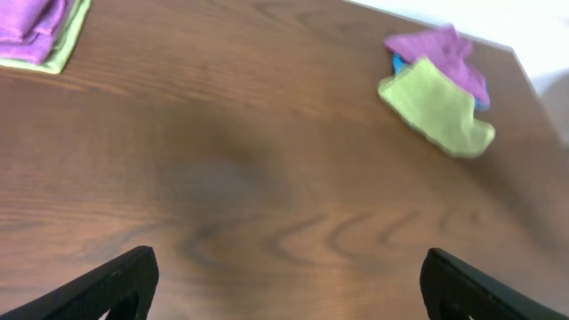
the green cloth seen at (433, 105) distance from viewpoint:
23.8 inches.
